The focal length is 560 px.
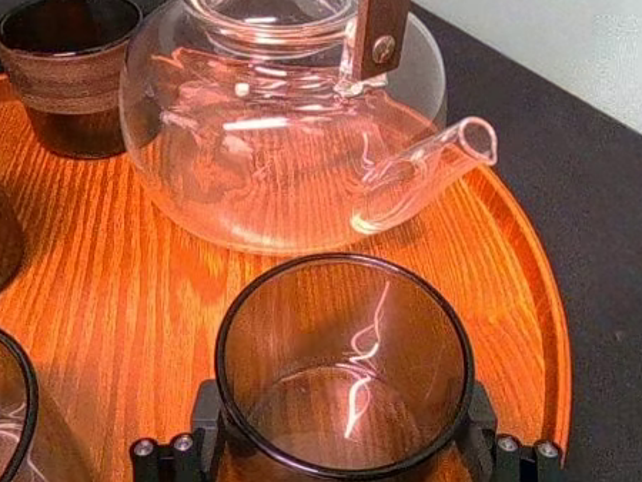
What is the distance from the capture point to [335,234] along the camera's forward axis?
0.219 meters

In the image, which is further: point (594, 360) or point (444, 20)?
point (444, 20)

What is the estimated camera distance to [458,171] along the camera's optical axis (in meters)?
0.176

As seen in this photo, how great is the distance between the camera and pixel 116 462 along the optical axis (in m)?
0.178

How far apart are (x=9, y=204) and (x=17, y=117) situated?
0.108 m

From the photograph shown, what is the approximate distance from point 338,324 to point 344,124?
2.72 inches

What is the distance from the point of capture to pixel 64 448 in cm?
14.8

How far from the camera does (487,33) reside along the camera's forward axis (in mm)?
402

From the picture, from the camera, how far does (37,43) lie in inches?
10.96

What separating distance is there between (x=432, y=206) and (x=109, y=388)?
16.0 centimetres

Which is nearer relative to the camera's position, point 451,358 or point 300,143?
point 451,358

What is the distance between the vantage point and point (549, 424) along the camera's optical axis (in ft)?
0.596

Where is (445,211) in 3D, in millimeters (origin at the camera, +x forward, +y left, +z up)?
(263, -58, 14)

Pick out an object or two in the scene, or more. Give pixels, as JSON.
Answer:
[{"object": "glass", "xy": [345, 377]}]

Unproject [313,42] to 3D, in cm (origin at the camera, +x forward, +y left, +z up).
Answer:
(19.2, 0.3, 6.9)

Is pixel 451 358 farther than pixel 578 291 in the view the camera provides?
No

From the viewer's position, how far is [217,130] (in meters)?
0.202

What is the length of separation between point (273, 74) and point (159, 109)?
4.9 cm
